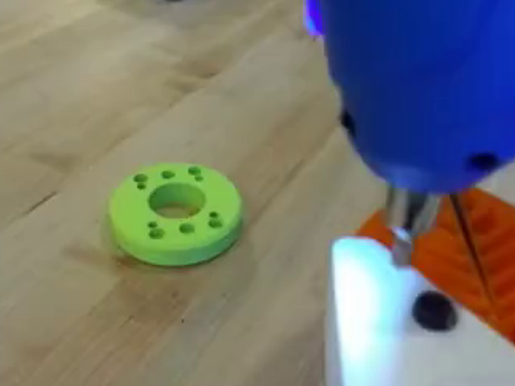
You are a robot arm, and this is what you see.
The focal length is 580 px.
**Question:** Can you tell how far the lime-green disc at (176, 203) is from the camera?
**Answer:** 16.3 inches.

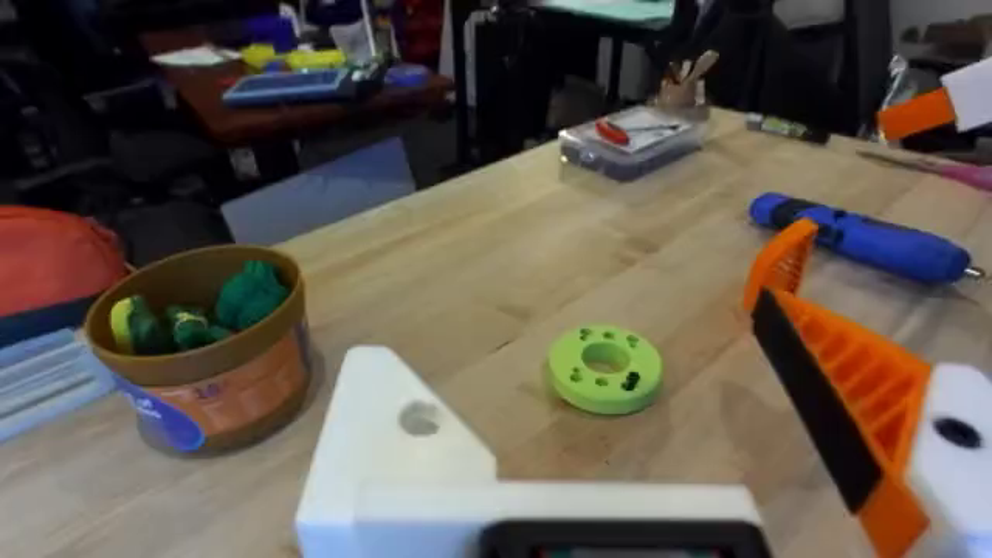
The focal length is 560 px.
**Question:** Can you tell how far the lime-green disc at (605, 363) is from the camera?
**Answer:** 18.3 inches.

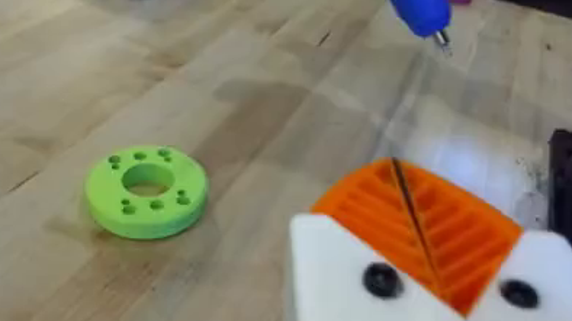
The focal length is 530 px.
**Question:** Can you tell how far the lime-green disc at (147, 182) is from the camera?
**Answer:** 16.3 inches.

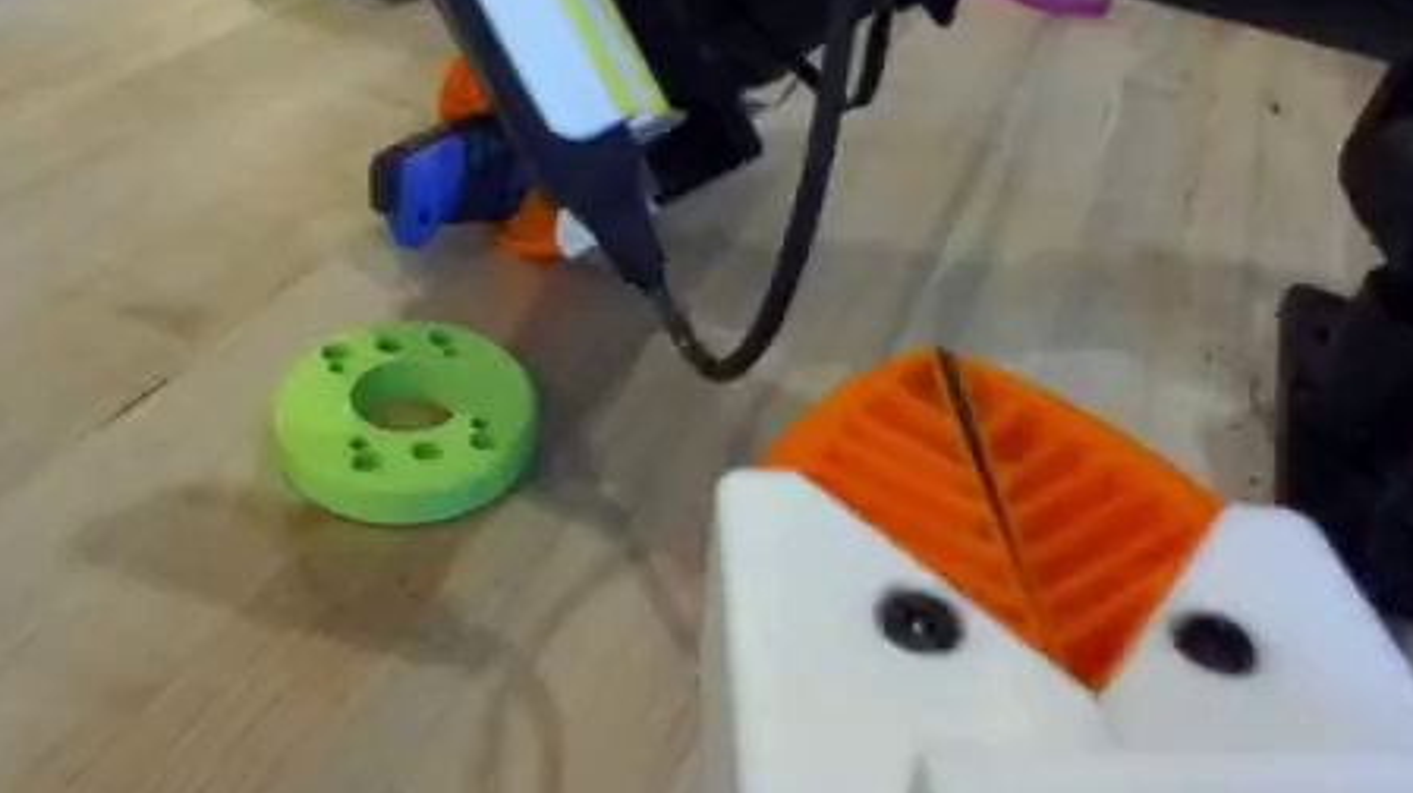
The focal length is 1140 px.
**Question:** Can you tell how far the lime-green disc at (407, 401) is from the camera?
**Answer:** 16.3 inches.

